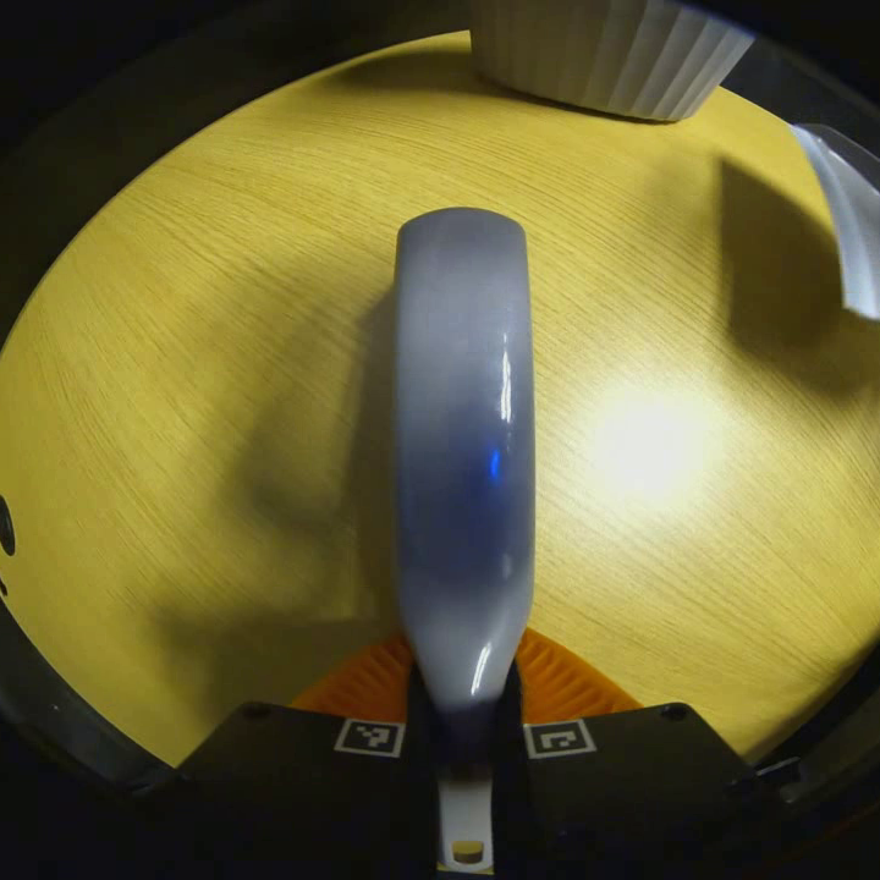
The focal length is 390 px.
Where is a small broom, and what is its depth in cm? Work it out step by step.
Location: (465, 429)
Endpoints: (396, 543), (533, 543)
Size in the image = 533 - 396 = 137 px
Actual size: about 3.3 cm
Depth = focal length * actual size / size in the image = 390 * 3.3 / 137 = 9.4 cm
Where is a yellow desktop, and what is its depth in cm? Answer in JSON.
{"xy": [201, 366], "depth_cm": 11.5}
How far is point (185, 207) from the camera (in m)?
0.12
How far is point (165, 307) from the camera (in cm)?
11.6
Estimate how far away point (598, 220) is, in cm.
12.2
